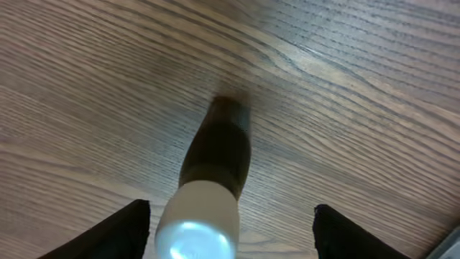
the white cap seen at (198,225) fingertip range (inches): 0.9
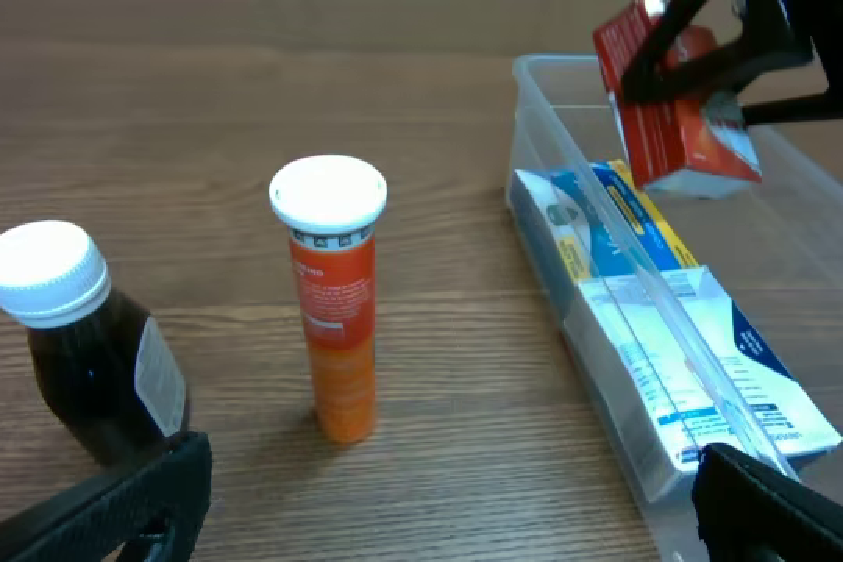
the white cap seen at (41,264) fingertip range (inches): 5.4
